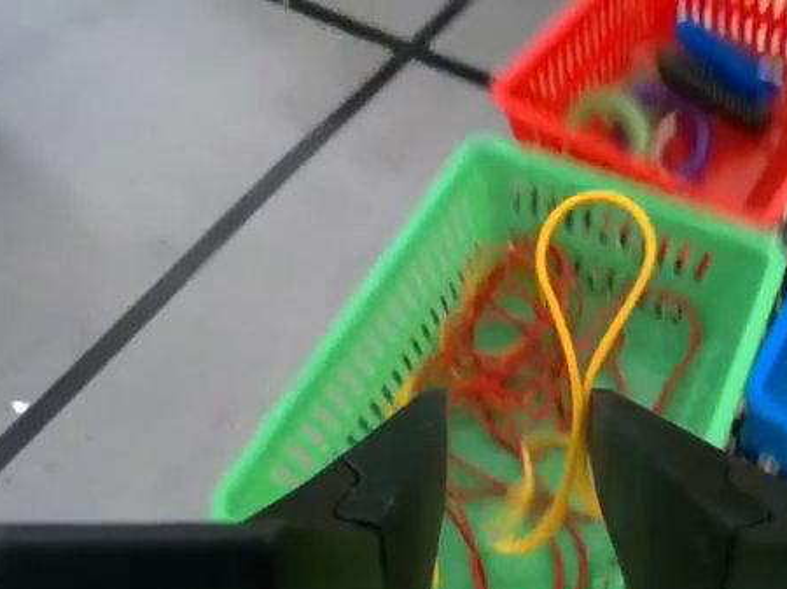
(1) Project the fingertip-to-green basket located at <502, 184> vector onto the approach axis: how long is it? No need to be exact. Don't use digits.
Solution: twelve centimetres
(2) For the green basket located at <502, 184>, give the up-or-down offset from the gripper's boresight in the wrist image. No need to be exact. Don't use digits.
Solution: up three centimetres
